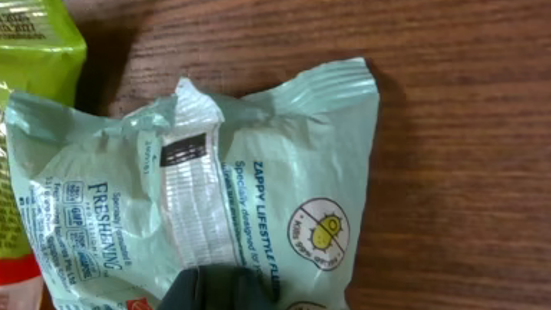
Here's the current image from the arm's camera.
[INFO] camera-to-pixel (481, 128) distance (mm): 102
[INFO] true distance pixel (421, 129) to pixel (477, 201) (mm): 19
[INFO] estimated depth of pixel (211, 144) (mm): 91
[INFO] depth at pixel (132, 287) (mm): 104
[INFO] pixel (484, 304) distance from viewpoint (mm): 108
